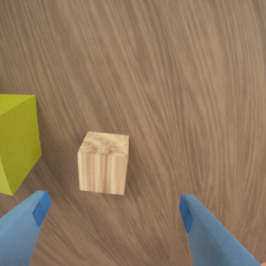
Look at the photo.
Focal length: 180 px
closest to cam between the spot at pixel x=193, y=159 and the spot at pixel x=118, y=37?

The spot at pixel x=118, y=37

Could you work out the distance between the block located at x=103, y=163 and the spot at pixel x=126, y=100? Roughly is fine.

39 mm

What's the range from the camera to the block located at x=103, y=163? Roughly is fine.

94 mm

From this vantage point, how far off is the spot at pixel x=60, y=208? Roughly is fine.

149 mm

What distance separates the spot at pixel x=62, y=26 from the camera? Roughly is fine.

87 mm

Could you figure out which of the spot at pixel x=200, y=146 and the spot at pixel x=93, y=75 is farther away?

The spot at pixel x=200, y=146

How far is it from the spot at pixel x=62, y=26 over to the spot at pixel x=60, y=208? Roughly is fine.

147 mm

